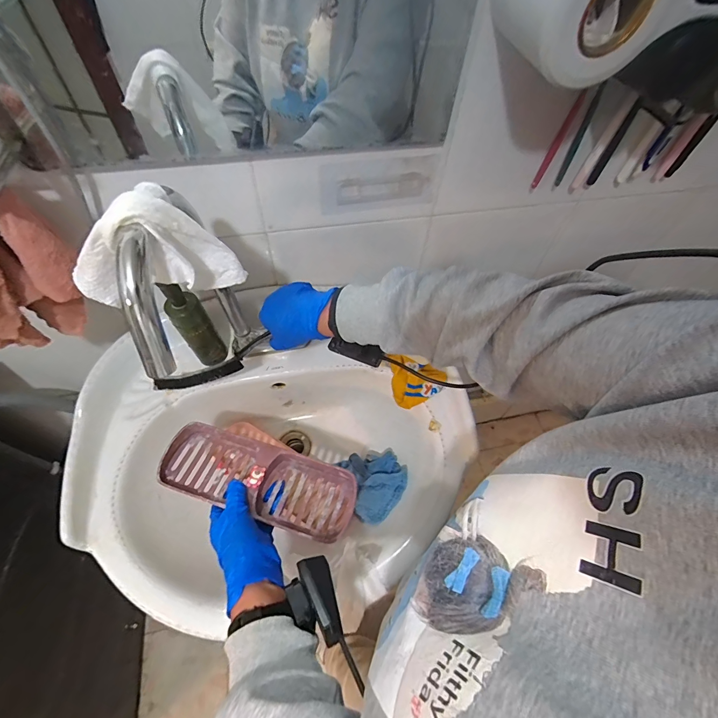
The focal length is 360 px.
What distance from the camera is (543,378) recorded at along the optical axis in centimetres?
27.7

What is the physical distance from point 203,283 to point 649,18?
41.8 centimetres

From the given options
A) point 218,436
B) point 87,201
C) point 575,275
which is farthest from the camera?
point 218,436

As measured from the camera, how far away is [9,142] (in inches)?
13.74

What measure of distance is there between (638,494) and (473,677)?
12.4 cm

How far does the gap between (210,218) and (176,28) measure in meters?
1.731

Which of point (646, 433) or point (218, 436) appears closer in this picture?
point (646, 433)

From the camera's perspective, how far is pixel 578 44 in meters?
0.286

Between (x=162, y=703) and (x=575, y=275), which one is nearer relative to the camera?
(x=575, y=275)

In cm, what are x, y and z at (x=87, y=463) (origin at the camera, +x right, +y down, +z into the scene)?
(-36.9, 14.2, 49.0)

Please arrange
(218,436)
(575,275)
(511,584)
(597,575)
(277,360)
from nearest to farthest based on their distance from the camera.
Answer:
(597,575)
(511,584)
(575,275)
(218,436)
(277,360)

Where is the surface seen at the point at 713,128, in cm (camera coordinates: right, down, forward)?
(46.8, -30.4, 47.5)

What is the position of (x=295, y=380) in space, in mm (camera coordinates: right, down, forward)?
(-108, 36, 609)

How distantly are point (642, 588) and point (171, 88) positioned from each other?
0.616 meters

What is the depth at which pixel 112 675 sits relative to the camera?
0.848 m

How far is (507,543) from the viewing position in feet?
0.764

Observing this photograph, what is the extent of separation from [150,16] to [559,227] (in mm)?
1939

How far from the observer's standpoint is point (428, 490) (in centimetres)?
52.2

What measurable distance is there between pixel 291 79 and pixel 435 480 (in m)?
0.793

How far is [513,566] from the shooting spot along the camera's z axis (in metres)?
0.222

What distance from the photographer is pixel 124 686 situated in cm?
87.4

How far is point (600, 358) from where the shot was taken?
0.773ft

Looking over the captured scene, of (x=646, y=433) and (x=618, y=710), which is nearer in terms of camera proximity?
(x=618, y=710)
